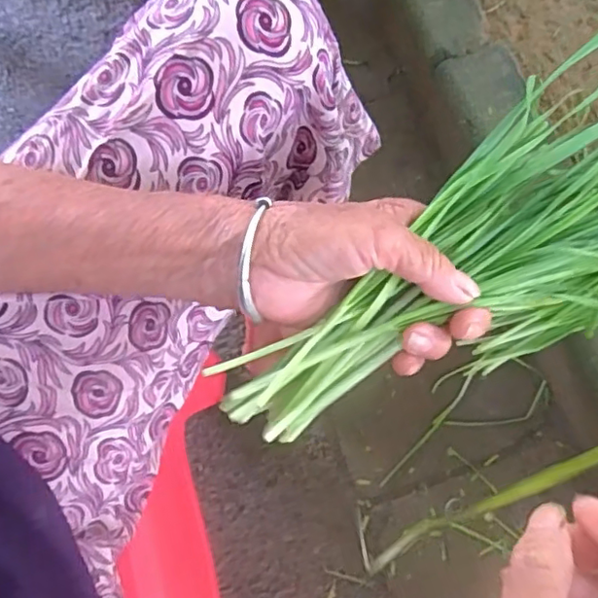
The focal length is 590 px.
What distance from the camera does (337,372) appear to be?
0.28 m

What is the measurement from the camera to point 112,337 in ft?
1.12

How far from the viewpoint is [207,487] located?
2.313 feet

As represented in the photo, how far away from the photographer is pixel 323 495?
0.69 m

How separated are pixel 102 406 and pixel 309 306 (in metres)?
0.14

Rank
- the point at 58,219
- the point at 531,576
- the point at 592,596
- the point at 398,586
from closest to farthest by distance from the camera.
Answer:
the point at 531,576 → the point at 592,596 → the point at 58,219 → the point at 398,586

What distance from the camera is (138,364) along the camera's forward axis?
1.190ft

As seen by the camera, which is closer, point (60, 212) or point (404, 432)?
point (60, 212)

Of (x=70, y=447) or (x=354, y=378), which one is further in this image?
(x=70, y=447)

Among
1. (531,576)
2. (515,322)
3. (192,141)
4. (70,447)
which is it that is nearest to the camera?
(531,576)

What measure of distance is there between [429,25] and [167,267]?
1.820 ft

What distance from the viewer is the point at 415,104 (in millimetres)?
778

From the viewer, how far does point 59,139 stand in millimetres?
316

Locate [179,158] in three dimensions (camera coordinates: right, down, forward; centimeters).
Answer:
(-6.2, -7.4, 31.0)

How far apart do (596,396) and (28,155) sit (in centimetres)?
51.2

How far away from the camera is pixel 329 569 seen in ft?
2.18

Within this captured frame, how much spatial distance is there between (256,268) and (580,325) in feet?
1.33

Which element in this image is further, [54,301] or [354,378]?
[54,301]

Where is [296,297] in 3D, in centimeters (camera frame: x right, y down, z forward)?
(-0.1, -0.1, 28.1)

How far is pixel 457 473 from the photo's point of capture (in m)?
0.67

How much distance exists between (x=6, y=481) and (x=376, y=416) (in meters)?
0.46

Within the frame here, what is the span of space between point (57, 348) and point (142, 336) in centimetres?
4.5

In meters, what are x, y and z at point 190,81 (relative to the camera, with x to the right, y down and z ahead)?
(-0.055, -0.112, 0.300)
